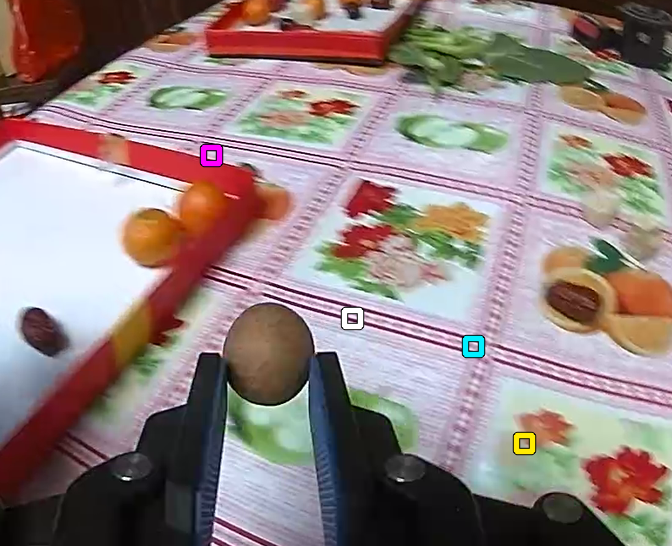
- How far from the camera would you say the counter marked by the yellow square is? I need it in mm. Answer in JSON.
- {"estimate_mm": 189}
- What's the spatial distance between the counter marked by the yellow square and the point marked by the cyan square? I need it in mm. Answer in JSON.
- {"estimate_mm": 51}
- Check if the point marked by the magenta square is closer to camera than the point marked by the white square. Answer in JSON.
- {"estimate": false}
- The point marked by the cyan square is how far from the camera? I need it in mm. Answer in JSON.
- {"estimate_mm": 224}
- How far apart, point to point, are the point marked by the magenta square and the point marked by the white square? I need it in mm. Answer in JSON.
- {"estimate_mm": 176}
